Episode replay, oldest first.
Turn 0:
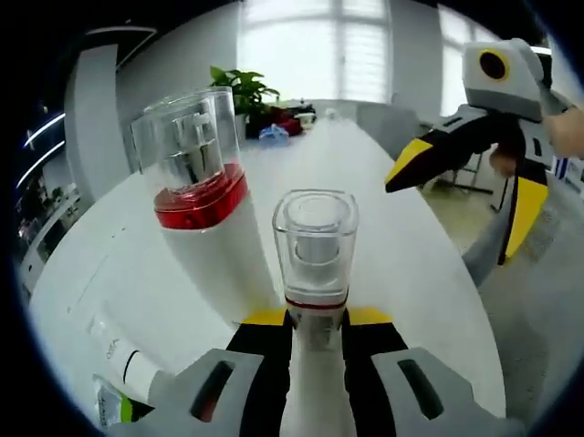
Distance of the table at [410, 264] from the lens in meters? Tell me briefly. 0.196 m or so.
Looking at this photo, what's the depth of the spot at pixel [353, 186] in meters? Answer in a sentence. That's 0.355 m.
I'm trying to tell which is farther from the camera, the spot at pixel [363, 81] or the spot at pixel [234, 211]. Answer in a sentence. That would be the spot at pixel [363, 81].
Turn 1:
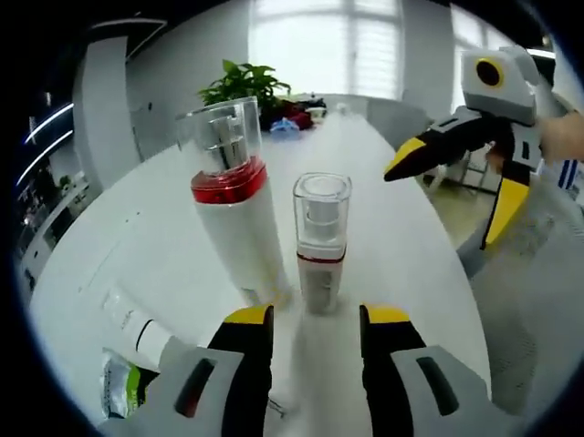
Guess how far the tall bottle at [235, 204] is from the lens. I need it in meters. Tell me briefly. Close to 0.090 m.
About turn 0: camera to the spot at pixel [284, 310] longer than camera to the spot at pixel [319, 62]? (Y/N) N.
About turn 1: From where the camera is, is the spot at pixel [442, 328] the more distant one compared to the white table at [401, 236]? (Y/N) N.
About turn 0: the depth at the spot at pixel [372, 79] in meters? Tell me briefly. Roughly 1.546 m.
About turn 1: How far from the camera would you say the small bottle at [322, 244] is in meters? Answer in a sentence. It's roughly 0.101 m from the lens.
